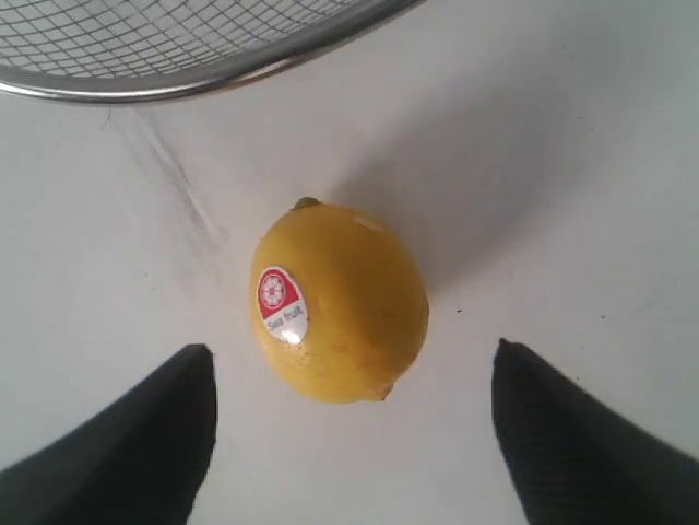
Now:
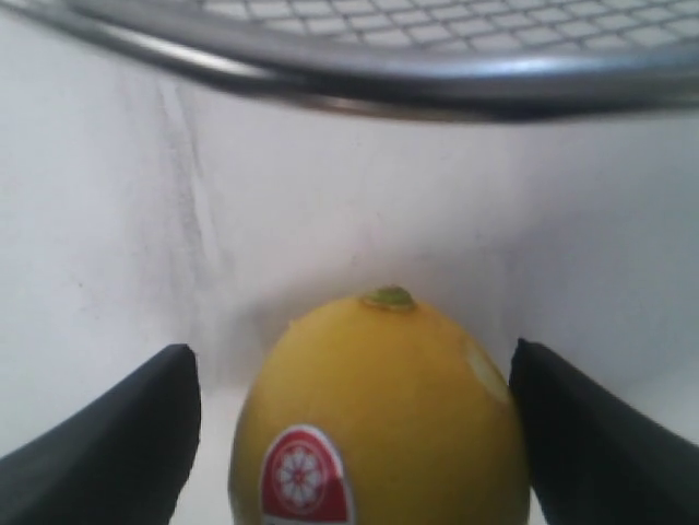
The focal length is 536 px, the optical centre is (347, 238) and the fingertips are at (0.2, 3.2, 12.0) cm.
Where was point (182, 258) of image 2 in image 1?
[197, 238]
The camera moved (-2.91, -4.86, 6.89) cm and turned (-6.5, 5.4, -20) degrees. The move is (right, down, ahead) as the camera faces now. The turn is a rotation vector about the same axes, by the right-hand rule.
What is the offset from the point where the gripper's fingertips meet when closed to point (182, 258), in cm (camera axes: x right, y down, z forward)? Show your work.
Same point in image 1: (197, 238)
Lens distortion: small
With the camera's turn undone = (197, 238) rotated by (6.5, -5.4, 20) degrees = (160, 114)
Parallax in y = 114 - 258 = -144 px
Pixels from centre = 114 - 238 = -124 px
Depth = (focal length * move down - pixels from centre * move ahead) / parallax = (536 * (-4.86) - (-124) * 6.89) / (-144) = (-2604.96 - (-854.36)) / (-144) = -1750.6 / (-144) = 12.2 cm
Right of the camera = (x - centre x) * depth / focal length = (182 - 347) * 12.2 / 536 = -3.8 cm
Down from the camera = (y - centre y) * depth / focal length = (258 - 238) * 12.2 / 536 = 0.5 cm
Offset = (right, down, depth) - fingertips = (-3.8, 0.5, 12.2) - (0.2, 3.2, 12.0) = (-4.0, -2.7, 0.2) cm
Would the fingertips close on that exact spot? no
